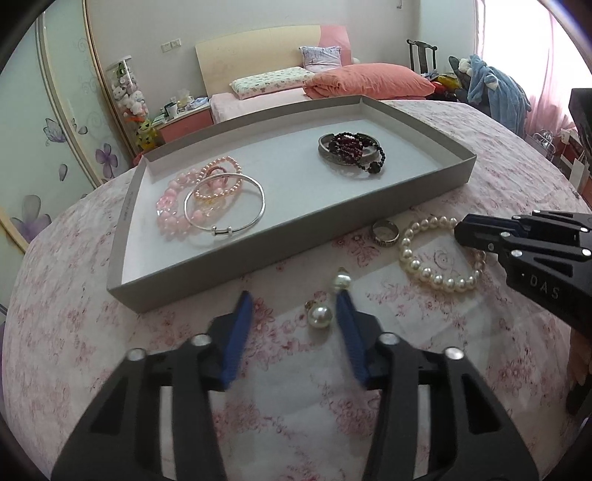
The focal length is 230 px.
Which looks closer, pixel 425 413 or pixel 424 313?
pixel 425 413

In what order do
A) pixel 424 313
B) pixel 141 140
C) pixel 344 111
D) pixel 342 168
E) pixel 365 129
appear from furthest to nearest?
1. pixel 141 140
2. pixel 344 111
3. pixel 365 129
4. pixel 342 168
5. pixel 424 313

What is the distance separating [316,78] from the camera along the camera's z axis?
1.11m

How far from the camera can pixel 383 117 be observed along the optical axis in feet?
0.86

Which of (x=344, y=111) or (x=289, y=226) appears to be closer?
(x=289, y=226)

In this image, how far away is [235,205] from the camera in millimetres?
188

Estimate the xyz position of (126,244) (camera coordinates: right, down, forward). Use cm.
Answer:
(-13.6, 0.2, 14.7)

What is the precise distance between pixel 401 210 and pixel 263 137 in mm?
194

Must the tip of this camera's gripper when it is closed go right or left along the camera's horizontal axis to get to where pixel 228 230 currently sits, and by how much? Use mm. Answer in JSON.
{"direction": "left", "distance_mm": 48}

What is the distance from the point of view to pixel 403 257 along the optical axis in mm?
136

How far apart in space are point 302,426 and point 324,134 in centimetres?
28.7

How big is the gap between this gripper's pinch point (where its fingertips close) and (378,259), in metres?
0.06

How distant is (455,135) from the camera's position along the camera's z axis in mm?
259

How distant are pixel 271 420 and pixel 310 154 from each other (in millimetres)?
232

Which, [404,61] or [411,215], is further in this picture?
[404,61]

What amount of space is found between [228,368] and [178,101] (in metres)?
2.15

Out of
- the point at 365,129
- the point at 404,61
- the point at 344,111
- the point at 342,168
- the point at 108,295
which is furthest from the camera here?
the point at 404,61

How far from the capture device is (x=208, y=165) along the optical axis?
212 millimetres

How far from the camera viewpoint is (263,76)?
1.50 meters

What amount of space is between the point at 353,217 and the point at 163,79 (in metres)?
2.19

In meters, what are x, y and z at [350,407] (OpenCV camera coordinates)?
(0.027, 0.082, 0.088)

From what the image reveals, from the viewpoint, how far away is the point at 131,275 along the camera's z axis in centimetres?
13.8

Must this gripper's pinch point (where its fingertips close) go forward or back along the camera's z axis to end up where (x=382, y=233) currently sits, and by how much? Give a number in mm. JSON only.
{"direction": "forward", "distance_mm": 25}

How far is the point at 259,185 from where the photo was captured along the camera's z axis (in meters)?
0.19

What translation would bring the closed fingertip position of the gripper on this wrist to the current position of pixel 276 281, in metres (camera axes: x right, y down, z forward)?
(-0.011, -0.010, 0.009)

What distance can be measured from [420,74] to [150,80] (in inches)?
105.39

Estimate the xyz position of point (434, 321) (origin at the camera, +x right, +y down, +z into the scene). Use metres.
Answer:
(0.082, 0.047, 0.110)
